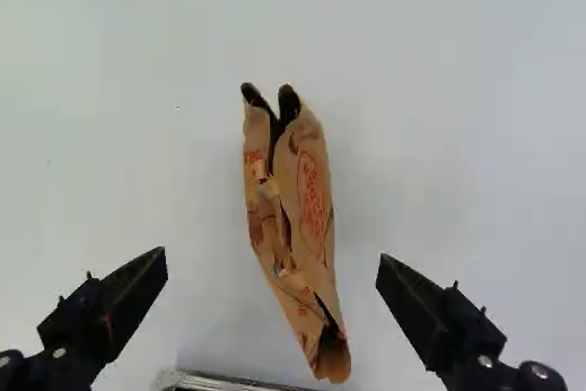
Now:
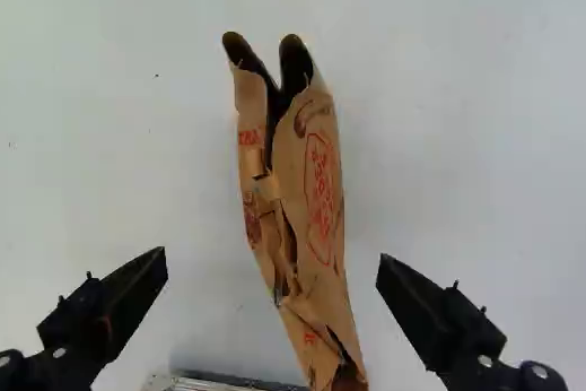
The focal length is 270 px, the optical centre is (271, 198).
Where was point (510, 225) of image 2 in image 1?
[481, 234]
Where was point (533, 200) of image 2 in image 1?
[499, 212]
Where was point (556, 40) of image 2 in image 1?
[507, 78]
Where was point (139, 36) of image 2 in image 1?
[163, 76]
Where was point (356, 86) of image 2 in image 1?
[341, 116]
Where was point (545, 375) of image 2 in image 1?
on the gripper
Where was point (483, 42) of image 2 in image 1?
[446, 81]
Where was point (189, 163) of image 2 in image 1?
[201, 179]
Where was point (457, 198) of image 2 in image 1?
[432, 210]
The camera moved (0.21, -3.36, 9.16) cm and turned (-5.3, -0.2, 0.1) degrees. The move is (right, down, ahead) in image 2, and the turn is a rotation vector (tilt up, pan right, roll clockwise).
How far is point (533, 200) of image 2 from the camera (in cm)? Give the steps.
Same point in image 1: (499, 212)
Lens distortion: too large to triangulate
Depth: about 59.4 cm
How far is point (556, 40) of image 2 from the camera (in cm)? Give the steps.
Same point in image 1: (507, 78)
Lens distortion: too large to triangulate
Depth: about 53.0 cm
